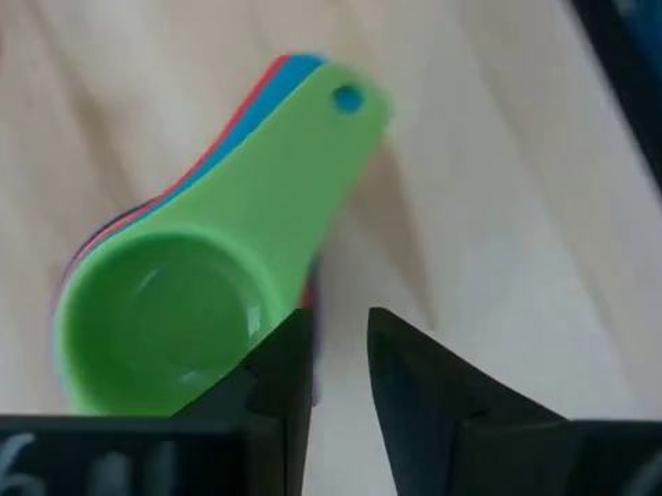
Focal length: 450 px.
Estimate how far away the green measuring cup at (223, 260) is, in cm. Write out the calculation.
Physical size ≈ 12.2 cm
Opposite edges: (66, 387), (382, 132)
Apparent size = √((382 - 66)² + (387 - 132)²) = 406 px
Depth = focal length × physical size / apparent size = 450 × 12.2 / 406 = 13.5 cm
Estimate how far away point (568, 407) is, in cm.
20.3
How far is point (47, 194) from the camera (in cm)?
19.5
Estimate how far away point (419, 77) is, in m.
0.203
